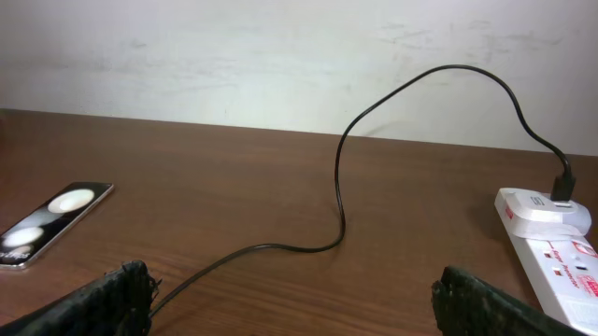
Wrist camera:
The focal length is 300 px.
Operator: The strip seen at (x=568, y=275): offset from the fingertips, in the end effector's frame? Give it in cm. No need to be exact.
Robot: right: 24, down: 13 and forward: 13
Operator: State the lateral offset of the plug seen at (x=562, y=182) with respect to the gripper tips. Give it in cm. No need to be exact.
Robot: right: 27
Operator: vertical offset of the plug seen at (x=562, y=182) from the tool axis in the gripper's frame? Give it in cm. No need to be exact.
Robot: down: 7
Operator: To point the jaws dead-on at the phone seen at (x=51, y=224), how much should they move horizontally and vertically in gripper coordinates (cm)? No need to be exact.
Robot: left: 31 and down: 15
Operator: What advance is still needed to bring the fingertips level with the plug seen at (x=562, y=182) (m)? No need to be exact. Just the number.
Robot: 0.20
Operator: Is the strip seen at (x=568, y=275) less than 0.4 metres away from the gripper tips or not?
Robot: Yes
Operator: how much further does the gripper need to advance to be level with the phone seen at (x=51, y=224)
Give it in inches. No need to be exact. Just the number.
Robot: 10
